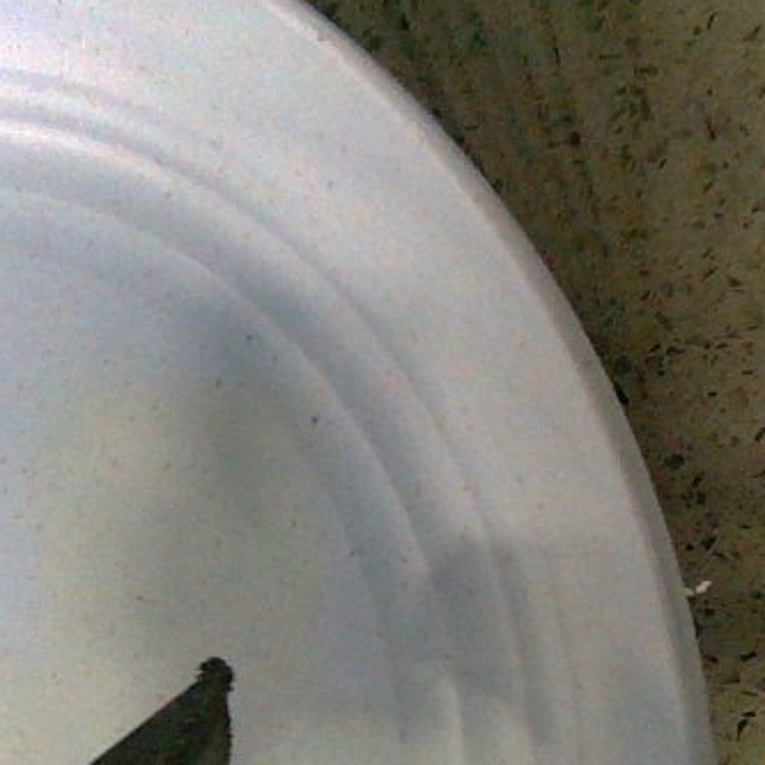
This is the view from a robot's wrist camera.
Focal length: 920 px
**Question:** Distance from the end of the fingers to the plate at (171, 361), please. [mm] Digits only.
**Answer:** 68

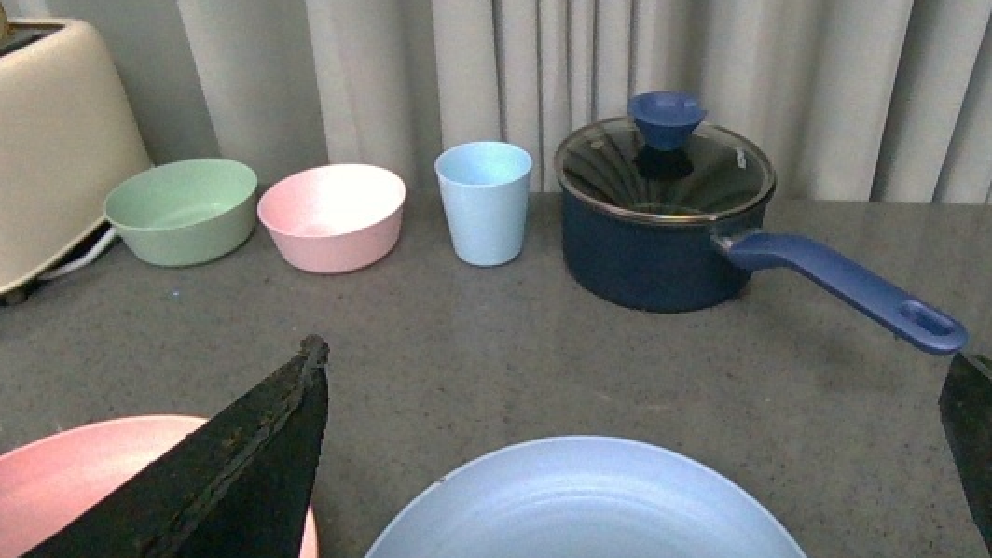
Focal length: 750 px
**Question:** Distance from the end of the fingers to the pink plate at (30, 491), please. [mm] Digits only.
**Answer:** 419

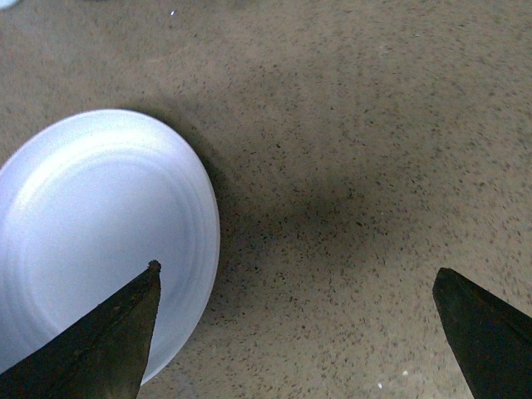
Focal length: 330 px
**Question:** Distance from the end of the fingers to the plate at (108, 193), please. [mm] Digits only.
**Answer:** 228

